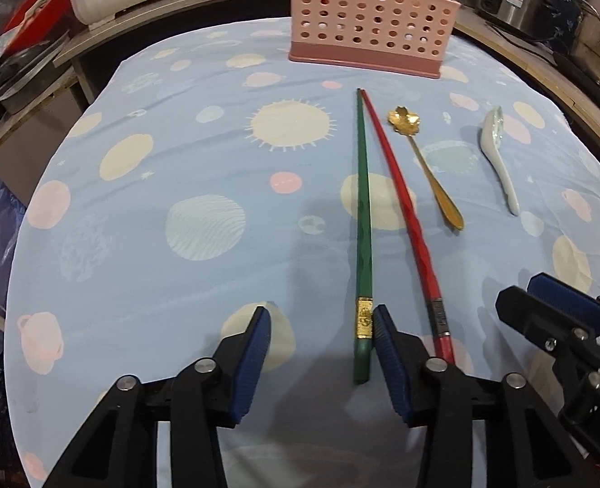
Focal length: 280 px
Now find how far pixel (316, 103) is from pixel (116, 127).
A: 15.2 inches B: 7.6 inches C: 10.8 inches
B
Now find how far pixel (315, 117) is from pixel (221, 89).
A: 1.0 inches B: 2.0 inches C: 4.1 inches
C
Now find how far pixel (324, 143) is from pixel (488, 211).
A: 18.7 inches B: 36.3 inches C: 9.6 inches D: 5.0 inches
D
Camera-wise, pixel (256, 44) or pixel (116, 127), which is closer?
A: pixel (256, 44) B: pixel (116, 127)
B
Find the distance between pixel (324, 143) and the camera.
A: 7.4 inches B: 4.4 inches C: 12.6 inches
A
